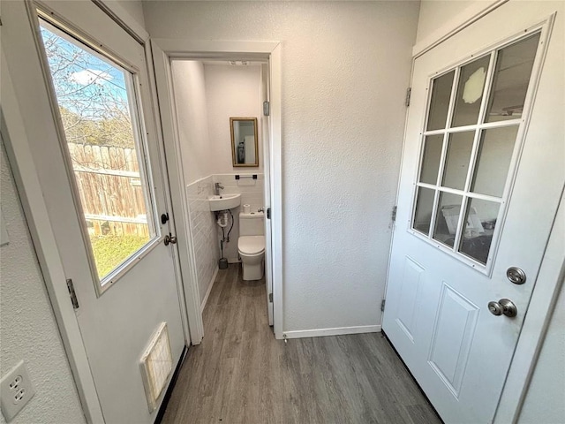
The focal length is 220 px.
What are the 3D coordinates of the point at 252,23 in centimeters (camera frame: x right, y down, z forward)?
(-17, -108, 129)

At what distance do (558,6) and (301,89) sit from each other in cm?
103

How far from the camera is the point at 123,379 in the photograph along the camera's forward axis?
95cm

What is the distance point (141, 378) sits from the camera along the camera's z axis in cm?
108

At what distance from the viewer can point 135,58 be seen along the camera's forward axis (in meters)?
1.12

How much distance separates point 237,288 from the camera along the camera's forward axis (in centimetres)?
250

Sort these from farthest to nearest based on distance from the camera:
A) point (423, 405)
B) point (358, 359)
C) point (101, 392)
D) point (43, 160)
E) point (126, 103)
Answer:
point (358, 359)
point (423, 405)
point (126, 103)
point (101, 392)
point (43, 160)

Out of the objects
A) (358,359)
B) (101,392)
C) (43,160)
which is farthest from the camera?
(358,359)

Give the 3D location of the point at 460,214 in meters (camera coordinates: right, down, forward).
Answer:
(0.88, 0.01, 1.11)

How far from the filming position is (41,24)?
2.16 feet

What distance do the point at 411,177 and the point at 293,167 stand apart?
763 millimetres

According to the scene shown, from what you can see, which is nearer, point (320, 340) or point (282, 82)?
point (282, 82)

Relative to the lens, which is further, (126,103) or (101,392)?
(126,103)

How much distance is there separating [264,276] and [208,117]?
2032 millimetres

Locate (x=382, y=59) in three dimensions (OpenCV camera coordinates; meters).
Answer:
(0.62, -0.94, 1.39)

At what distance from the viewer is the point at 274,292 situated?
1.71m

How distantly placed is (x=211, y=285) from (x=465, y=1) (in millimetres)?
2847

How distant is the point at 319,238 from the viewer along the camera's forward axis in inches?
64.6

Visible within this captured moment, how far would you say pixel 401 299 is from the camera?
1585 millimetres

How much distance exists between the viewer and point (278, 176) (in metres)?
1.48

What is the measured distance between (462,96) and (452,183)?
16.8 inches

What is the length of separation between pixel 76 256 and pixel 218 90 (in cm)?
250

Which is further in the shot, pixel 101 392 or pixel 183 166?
pixel 183 166
